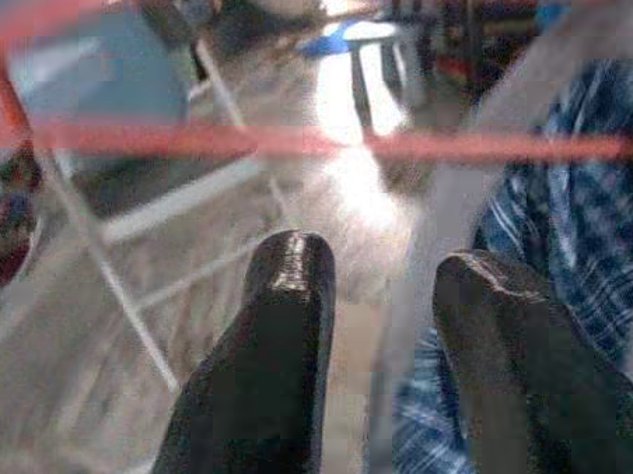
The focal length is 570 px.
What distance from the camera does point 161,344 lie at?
1313 mm

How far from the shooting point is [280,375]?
63 mm

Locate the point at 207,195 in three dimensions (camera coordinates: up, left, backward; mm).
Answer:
(78, 201, -1072)

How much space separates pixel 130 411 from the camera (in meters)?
1.168

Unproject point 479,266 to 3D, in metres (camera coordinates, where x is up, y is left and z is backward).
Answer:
(-0.005, -0.025, -0.086)

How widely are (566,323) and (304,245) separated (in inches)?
1.70

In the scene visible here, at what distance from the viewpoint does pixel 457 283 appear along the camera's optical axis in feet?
0.292

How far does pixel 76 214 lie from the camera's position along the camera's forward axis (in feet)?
3.670

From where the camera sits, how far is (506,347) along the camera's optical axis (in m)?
0.067

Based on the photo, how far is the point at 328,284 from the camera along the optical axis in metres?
0.093

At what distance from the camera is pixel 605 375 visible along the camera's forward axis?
0.062 metres

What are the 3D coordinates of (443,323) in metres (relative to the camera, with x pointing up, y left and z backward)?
(-0.015, -0.021, -0.094)

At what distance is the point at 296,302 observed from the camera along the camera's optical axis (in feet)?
0.247

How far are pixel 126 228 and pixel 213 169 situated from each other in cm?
18.6
